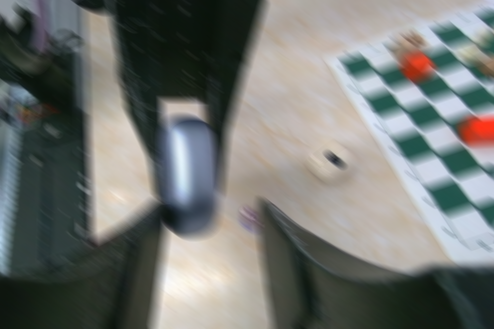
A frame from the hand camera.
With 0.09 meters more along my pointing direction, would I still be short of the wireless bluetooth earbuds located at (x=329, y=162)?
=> Yes.
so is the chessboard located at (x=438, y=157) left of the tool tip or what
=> No.
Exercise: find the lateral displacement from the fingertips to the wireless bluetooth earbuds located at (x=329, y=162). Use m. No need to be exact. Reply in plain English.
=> In the left-right direction, the wireless bluetooth earbuds located at (x=329, y=162) are displaced from the claw by 0.14 meters right.
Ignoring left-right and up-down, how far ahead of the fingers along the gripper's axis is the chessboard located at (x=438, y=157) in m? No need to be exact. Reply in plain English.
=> The gripper's remaining advance to be level with the chessboard located at (x=438, y=157) is 0.17 meters.
